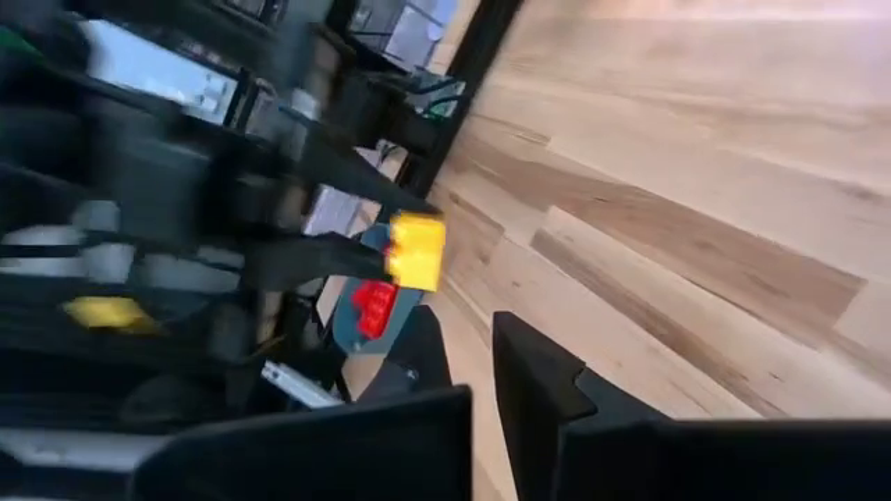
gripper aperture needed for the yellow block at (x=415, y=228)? Roughly 27 millimeters.
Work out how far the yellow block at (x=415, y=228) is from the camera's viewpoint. Depth: 231 millimeters.
